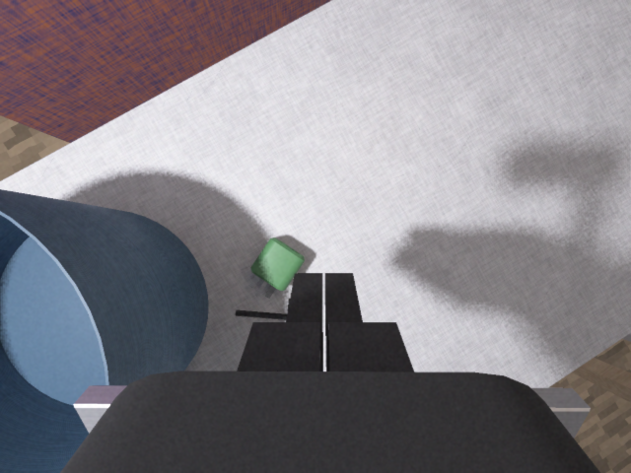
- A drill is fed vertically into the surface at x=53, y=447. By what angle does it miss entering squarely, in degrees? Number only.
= 88
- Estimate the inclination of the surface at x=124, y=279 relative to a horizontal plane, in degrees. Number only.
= 89
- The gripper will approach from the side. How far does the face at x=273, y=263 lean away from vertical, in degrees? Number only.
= 90
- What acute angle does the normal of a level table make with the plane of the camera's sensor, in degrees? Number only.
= 86
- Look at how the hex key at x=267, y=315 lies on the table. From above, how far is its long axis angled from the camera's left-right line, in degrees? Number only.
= 6
